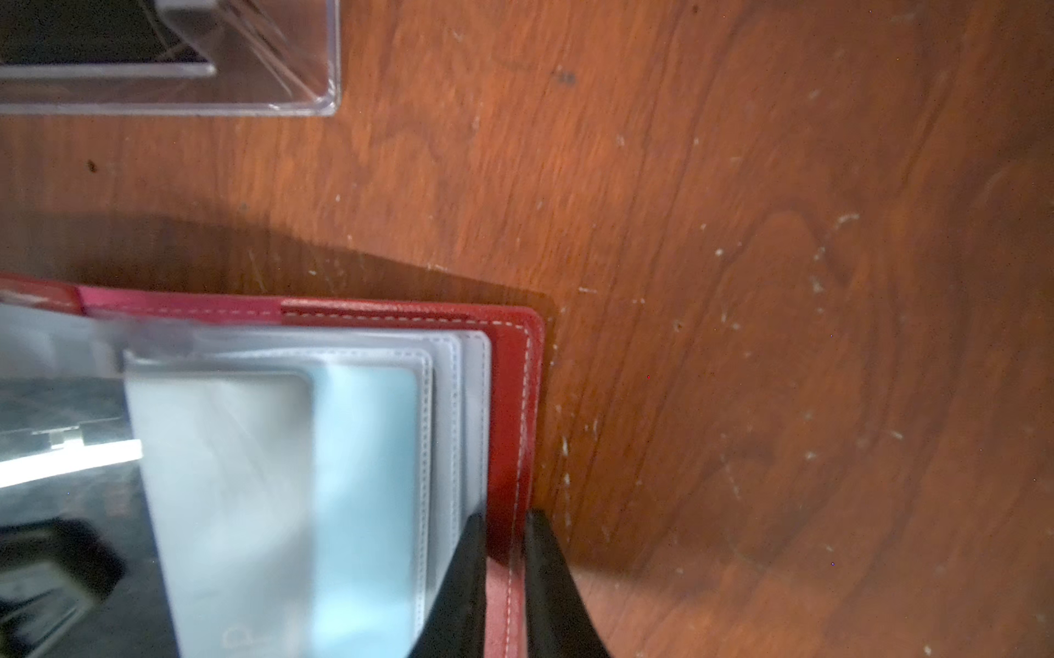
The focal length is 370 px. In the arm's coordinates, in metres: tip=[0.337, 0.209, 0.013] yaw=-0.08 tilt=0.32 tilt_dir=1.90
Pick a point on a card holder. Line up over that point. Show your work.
Card holder: pixel (514, 352)
Spot straight below the gripper: (501, 531)
Error right in the picture ≈ 0.003 m
Error up in the picture ≈ 0.043 m
Picture right, in the arm's axes = (cos(yaw), sin(yaw)) = (cos(-0.08), sin(-0.08)) = (0.997, -0.080)
Picture up, in the arm's axes = (-sin(yaw), cos(yaw)) = (0.080, 0.997)
Move = error right · picture right + error up · picture up = 0.003 · (0.997, -0.080) + 0.043 · (0.080, 0.997) = (0.006, 0.043) m
Target = tip + move = (0.337, 0.209) + (0.006, 0.043) = (0.343, 0.252) m
Length of the move = √(0.006² + 0.043²) = 0.043 m
Lined up before the move (within 0.02 m)? 0.043 ≥ 0.02, so no
